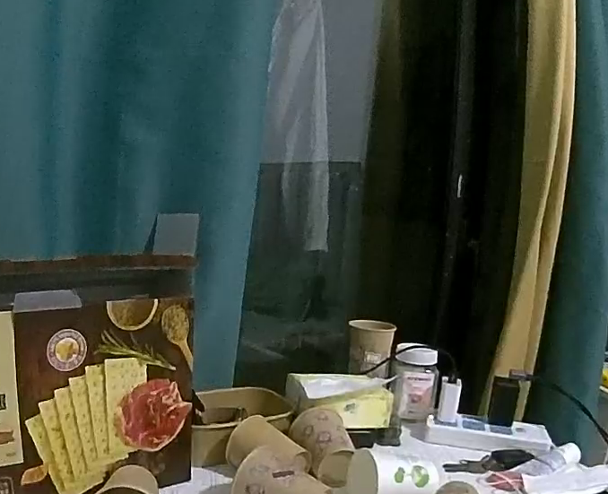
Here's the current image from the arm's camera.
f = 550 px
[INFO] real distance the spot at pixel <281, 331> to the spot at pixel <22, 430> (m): 0.94
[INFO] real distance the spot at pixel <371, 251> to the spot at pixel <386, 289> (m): 0.11
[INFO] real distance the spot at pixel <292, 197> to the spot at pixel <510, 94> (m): 0.63
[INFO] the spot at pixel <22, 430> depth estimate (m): 0.45
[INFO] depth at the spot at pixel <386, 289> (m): 1.46
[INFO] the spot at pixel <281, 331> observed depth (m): 1.36
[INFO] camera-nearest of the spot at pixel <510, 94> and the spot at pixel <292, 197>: spot at pixel <510, 94>
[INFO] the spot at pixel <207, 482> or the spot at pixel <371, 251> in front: spot at pixel <207, 482>
